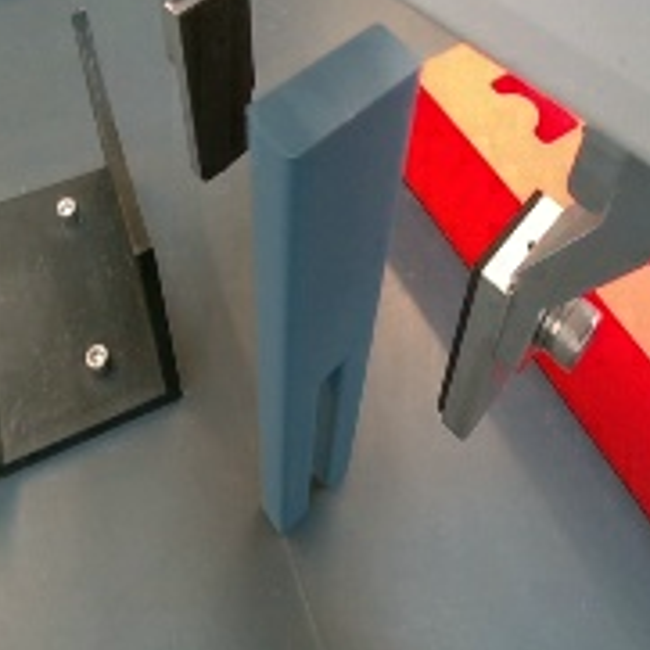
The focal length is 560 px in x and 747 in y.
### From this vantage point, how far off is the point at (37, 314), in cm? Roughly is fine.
Roughly 26 cm from the viewpoint.

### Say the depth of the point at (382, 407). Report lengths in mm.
The camera is 261 mm from the point at (382, 407).

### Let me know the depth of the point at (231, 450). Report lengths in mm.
Looks like 246 mm.

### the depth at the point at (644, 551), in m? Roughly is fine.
0.24 m, roughly.

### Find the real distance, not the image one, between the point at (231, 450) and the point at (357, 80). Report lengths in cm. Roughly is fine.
My estimate is 16 cm.

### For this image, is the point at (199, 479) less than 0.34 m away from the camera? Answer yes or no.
Yes.

